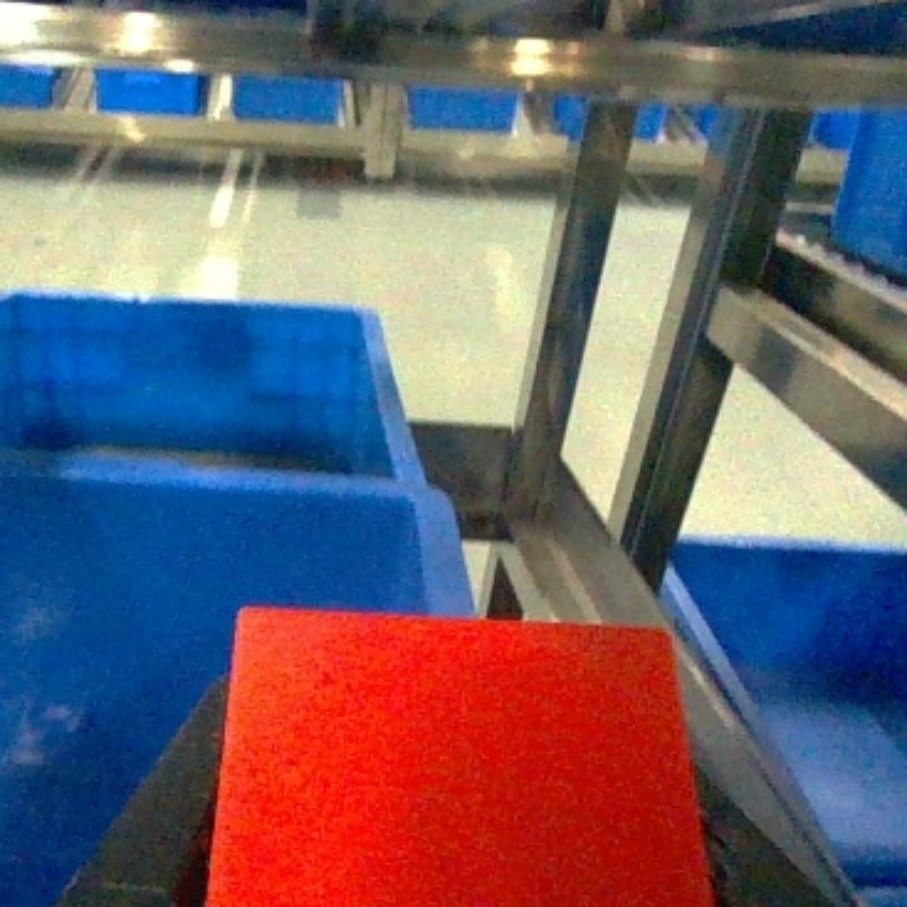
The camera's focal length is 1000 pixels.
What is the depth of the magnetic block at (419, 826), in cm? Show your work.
Actual span ≈ 3.5 cm
Opposite edges: (213, 826), (703, 826)
Span in the image = 703 - 213 = 490 px
Depth = focal length * actual span / span in the image = 1000 * 3.5 / 490 = 7.1 cm
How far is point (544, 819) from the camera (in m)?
0.07
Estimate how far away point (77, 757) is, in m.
0.50
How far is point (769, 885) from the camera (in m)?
0.07
